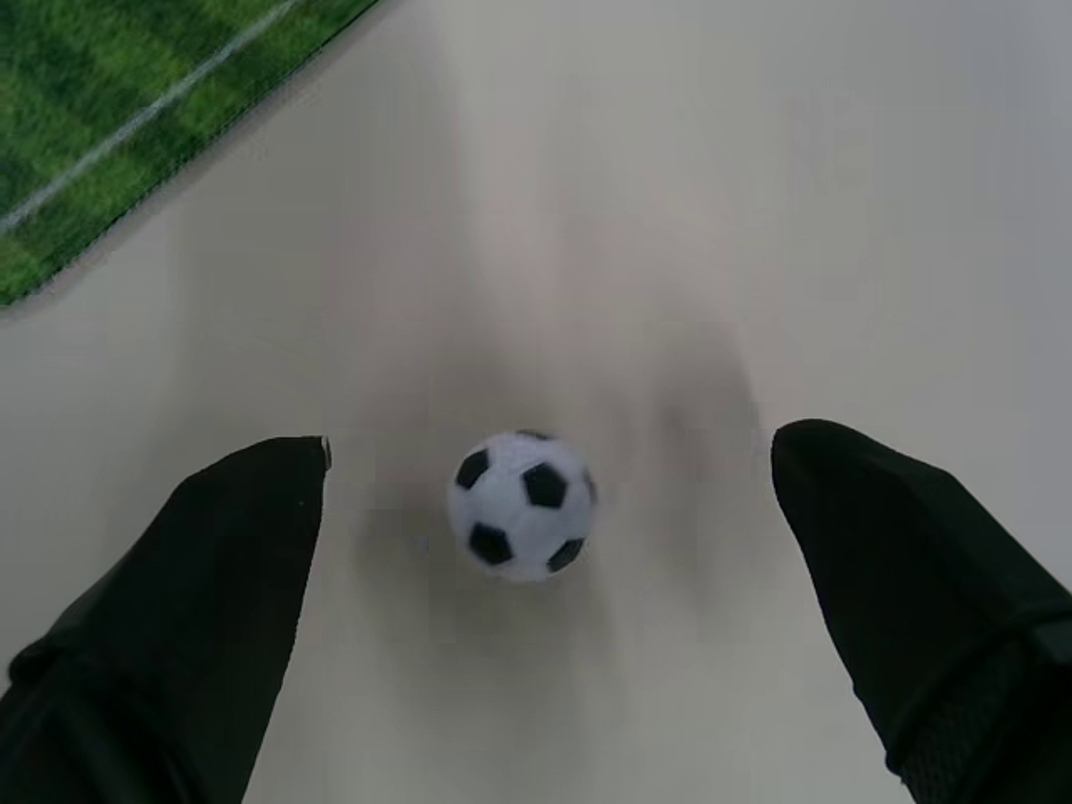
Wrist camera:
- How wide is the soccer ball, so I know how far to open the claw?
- Probably around 23 mm.
